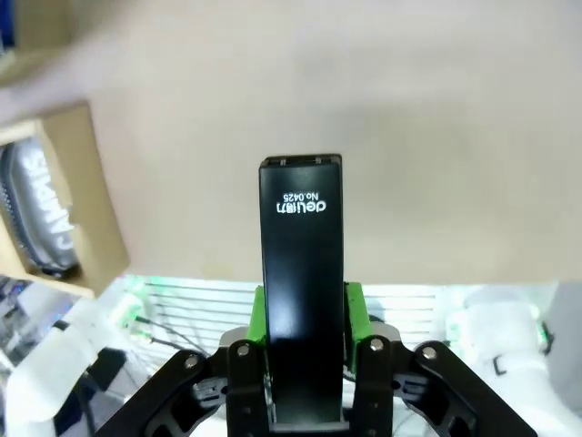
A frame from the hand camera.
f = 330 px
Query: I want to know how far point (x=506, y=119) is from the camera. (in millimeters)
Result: 249 mm.
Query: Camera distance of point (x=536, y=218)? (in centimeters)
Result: 28.4 cm.
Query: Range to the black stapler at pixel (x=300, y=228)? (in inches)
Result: 4.3 in.
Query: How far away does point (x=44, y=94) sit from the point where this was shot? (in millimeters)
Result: 345 mm.
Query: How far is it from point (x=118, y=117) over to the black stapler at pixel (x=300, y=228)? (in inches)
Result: 13.1 in.
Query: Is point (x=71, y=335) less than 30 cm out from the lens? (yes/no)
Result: No.
